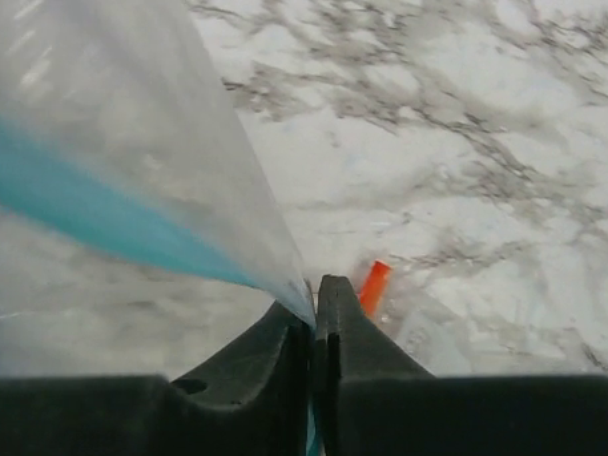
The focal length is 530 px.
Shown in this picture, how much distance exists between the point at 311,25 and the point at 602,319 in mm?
316

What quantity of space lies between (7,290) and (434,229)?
11.71 inches

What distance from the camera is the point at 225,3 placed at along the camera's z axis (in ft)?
1.255

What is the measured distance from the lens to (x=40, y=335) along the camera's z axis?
361 millimetres

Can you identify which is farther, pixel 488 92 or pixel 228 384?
pixel 488 92

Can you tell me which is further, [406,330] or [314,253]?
[314,253]

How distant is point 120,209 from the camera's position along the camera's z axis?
0.368 meters

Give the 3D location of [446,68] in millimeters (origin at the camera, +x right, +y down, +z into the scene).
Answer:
(109, -123, 393)

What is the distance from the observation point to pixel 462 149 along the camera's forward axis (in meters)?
0.390

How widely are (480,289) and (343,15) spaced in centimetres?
23.0

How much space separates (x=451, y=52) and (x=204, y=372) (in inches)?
14.64

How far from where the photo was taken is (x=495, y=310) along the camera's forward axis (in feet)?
1.262

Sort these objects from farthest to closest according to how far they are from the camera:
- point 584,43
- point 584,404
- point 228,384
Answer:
point 584,43
point 228,384
point 584,404

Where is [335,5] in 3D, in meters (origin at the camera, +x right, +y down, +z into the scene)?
(0.024, -0.167, 0.389)

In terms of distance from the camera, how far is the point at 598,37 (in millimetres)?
404

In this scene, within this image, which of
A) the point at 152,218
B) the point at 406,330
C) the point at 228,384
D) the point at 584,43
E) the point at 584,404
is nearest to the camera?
the point at 584,404

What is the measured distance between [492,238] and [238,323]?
0.649ft

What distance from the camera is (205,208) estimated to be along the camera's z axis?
0.374m

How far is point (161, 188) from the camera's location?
37.3cm

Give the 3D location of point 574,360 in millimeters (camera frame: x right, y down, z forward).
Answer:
(207, 102, 387)

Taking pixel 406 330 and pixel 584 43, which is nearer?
pixel 406 330

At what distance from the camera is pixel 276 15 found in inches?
15.16
